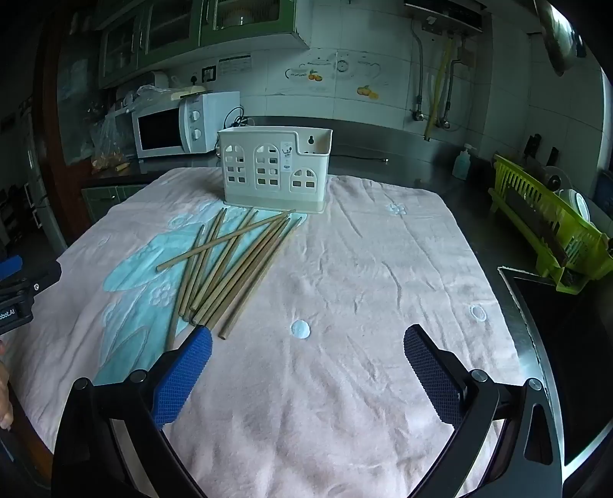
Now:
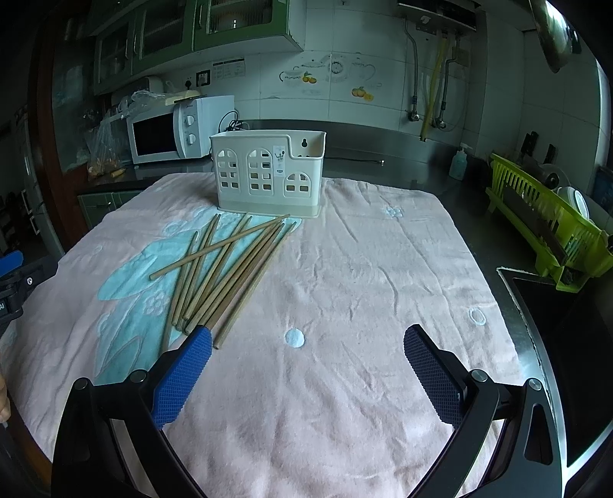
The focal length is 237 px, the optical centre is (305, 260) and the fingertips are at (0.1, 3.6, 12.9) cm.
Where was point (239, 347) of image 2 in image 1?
[246, 338]
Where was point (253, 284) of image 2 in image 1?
[259, 277]
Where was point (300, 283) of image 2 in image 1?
[305, 276]
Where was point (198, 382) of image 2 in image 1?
[202, 376]
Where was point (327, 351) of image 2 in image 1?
[332, 342]
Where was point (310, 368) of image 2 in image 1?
[316, 359]
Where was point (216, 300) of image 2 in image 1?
[223, 292]
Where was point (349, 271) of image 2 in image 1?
[354, 265]
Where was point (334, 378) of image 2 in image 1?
[339, 369]
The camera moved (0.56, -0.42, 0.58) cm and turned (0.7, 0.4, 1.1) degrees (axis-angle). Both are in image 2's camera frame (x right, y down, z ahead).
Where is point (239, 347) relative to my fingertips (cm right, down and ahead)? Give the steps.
Match in image 1: (246, 338)
Lens distortion: small
Corrected for the turn = (246, 338) rotated by (-0.7, -0.4, -1.1) degrees = (246, 343)
Parallax in x = 246 - 239 = 7 px, too small to triangulate
Depth by eye ≈ 21.0 cm
Right of the camera ≈ -6.4 cm
Down from the camera ≈ 8.4 cm
From the fingertips = (right, down, depth) - fingertips = (-6.4, 8.4, 21.0) - (0.1, 3.6, 12.9) = (-6.5, 4.8, 8.1) cm
Would closing now pinch that exact spot? no
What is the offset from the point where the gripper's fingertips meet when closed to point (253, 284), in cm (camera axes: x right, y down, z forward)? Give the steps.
Match in image 1: (259, 277)
Lens distortion: small
Corrected for the turn = (259, 277) rotated by (-0.7, -0.4, -1.1) degrees = (258, 281)
Parallax in x = 258 - 253 = 5 px, too small to triangulate
Depth by eye ≈ 26.7 cm
Right of the camera ≈ -6.0 cm
Down from the camera ≈ 2.8 cm
From the fingertips = (right, down, depth) - fingertips = (-6.0, 2.8, 26.7) - (0.1, 3.6, 12.9) = (-6.1, -0.8, 13.8) cm
Would closing now pinch that exact spot? no
